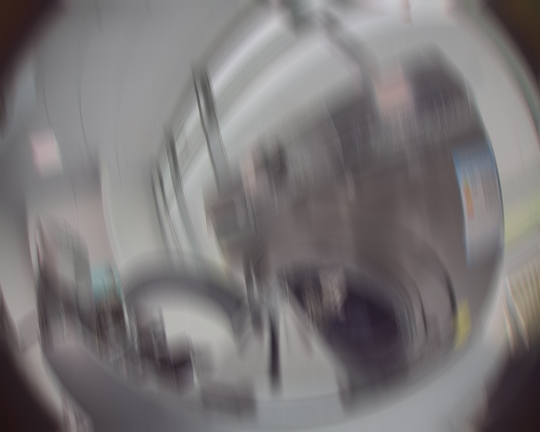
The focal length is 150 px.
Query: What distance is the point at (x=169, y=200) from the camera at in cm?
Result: 302 centimetres
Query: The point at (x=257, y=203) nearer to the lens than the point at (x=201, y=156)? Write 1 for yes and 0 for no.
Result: 1
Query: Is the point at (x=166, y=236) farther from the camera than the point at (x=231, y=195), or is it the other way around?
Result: the point at (x=166, y=236)
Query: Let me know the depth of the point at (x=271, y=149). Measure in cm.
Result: 21 centimetres
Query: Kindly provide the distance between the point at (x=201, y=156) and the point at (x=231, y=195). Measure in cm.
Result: 186 centimetres
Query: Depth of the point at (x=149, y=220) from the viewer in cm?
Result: 300 centimetres
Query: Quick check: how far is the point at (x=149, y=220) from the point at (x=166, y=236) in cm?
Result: 63 centimetres
